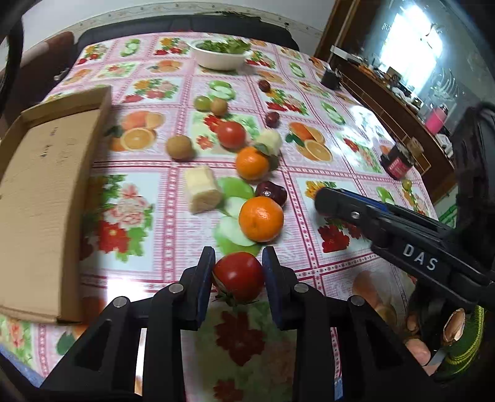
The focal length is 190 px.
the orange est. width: 4cm
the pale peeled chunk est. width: 3cm
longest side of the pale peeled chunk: 4cm
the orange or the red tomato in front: the red tomato
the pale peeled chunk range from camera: 14cm
